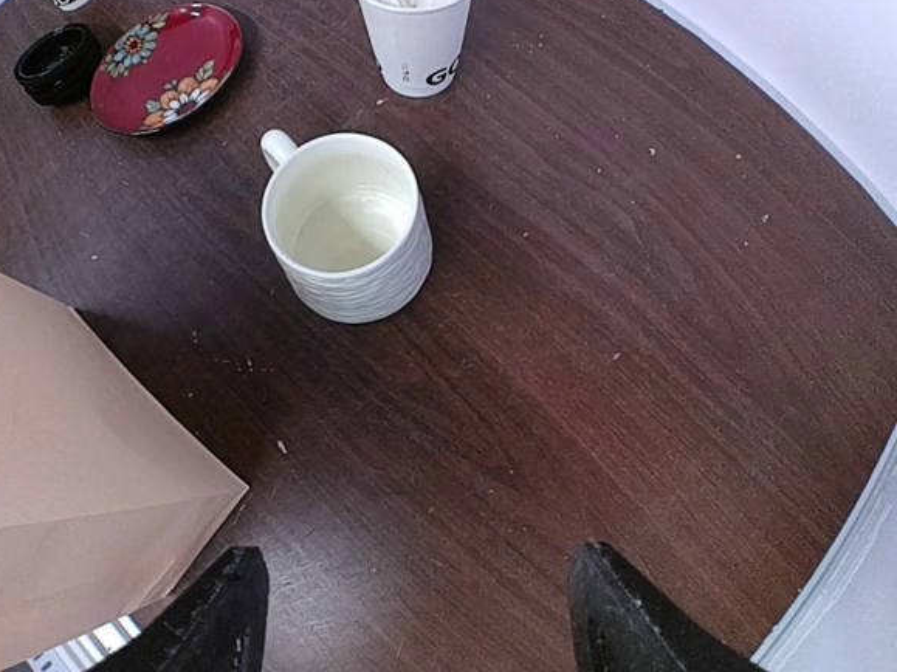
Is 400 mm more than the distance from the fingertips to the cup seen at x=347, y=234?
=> yes
